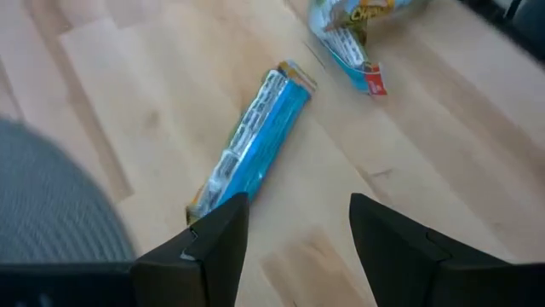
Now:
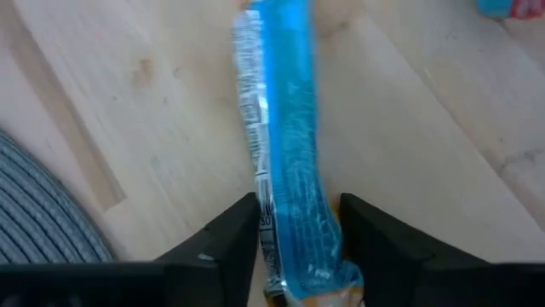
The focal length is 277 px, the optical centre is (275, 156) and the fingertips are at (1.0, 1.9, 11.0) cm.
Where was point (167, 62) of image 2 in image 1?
[168, 114]
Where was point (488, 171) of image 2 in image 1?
[361, 181]
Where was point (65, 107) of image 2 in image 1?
[102, 139]
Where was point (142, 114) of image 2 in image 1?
[150, 144]
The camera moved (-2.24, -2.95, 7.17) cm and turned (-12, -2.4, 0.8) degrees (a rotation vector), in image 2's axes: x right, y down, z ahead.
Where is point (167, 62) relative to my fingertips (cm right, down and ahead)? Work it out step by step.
Match in image 1: (168, 114)
Lens distortion: small
Corrected for the turn = (168, 114) rotated by (12, 2.4, -0.8) degrees = (175, 54)
Parallax in x = 175 − 167 = 8 px, too small to triangulate
Depth by eye ≈ 12.5 cm
Right of the camera = (x − centre x) × depth ÷ focal length = (167 − 275) × 12.5 ÷ 277 = -4.9 cm
Down from the camera = (y − centre y) × depth ÷ focal length = (62 − 156) × 12.5 ÷ 277 = -4.2 cm
Offset = (right, down, depth) − fingertips = (-4.9, -4.2, 12.5) − (1.0, 1.9, 11.0) = (-5.9, -6.1, 1.5) cm
Between the fingers? no
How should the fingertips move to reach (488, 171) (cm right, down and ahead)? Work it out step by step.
Match in image 1: (361, 181)
Lens distortion: small
Corrected for the turn = (361, 181) rotated by (12, 2.4, -0.8) degrees = (374, 121)
Parallax in x = 374 − 488 = -114 px
Pixels from centre = 374 − 275 = 99 px
Depth = (focal length × move right − pixels from centre × move ahead) ÷ parallax = (277 × (-2.24) − 99 × 7.17) ÷ (-114) = (-620.48 − 709.83) ÷ (-114) = -1330.31 ÷ (-114) = 11.7 cm
Right of the camera ≈ 9.2 cm
Down from the camera ≈ 0.7 cm
Offset = (right, down, depth) − fingertips = (9.2, 0.7, 11.7) − (1.0, 1.9, 11.0) = (8.2, -1.2, 0.7) cm
Between the fingers? no
